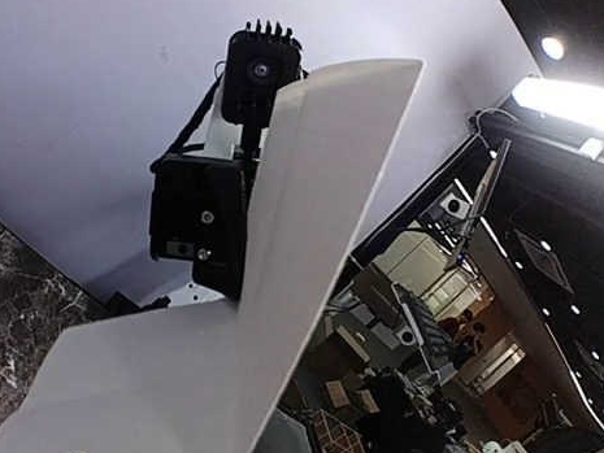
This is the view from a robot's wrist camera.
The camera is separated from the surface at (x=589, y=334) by 4.57 m.
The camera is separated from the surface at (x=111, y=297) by 0.79 m.
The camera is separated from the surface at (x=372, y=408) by 3.46 m.
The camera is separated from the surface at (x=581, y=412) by 4.57 m.
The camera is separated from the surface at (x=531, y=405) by 4.69 m.
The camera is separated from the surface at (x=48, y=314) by 0.58 m.
